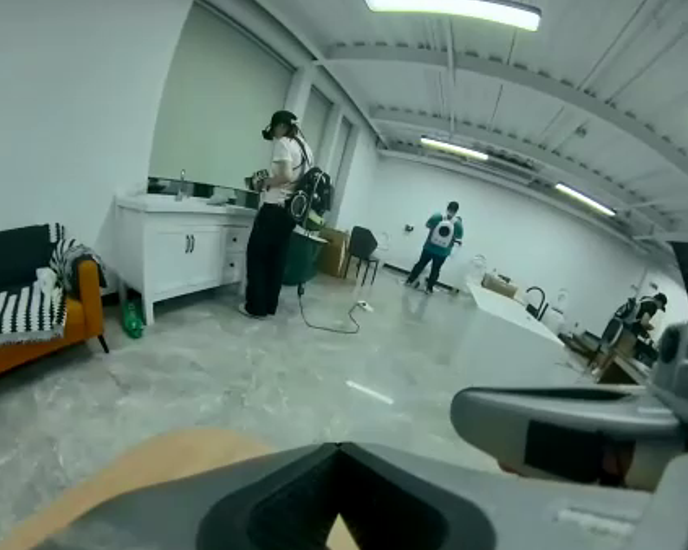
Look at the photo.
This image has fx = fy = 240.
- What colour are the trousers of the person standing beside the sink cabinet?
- The trousers are black.
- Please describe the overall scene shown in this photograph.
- The photograph shows a spacious indoor room with pale walls, a glossy floor and long ceiling lights, in which several people are standing or working. Furniture is arranged around the room, and parts of a gripping device appear in the foreground.
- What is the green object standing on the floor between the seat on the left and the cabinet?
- A green plastic bottle.
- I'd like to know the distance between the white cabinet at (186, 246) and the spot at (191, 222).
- 0.5ft
